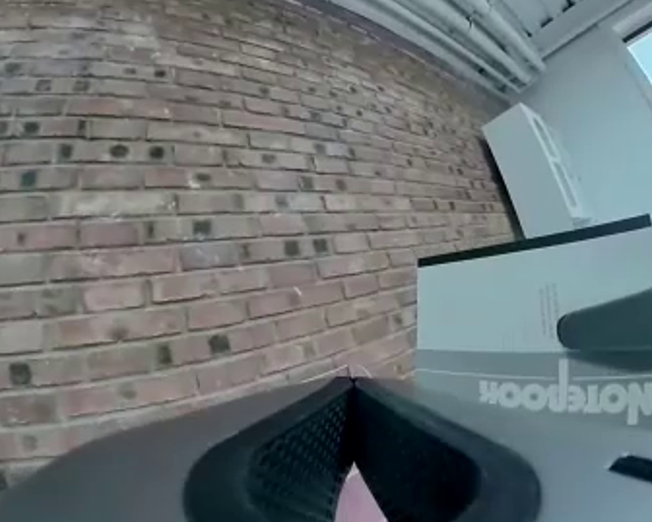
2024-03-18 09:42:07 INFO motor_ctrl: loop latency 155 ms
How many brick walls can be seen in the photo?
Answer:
There is one brick wall.
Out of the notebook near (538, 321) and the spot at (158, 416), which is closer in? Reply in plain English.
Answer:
From the camera's viewpoint, the closer of the notebook near (538, 321) and the spot at (158, 416) is the notebook near (538, 321).
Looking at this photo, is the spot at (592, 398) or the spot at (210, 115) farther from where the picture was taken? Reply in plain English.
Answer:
Checking the spot at (592, 398) against the spot at (210, 115), the farther from the camera turns out to be the spot at (210, 115).
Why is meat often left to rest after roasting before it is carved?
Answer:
Resting helps the meat hold on to its juices when it is cut.
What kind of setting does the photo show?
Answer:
It shows an indoor room with a brick wall and white pipes along the ceiling.
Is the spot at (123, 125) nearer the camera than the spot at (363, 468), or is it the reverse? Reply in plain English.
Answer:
Between the spot at (363, 468) and the spot at (123, 125), the nearer to the camera turns out to be the spot at (363, 468).
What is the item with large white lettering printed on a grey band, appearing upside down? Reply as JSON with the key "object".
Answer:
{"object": "notebook"}
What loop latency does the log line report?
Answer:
155 ms
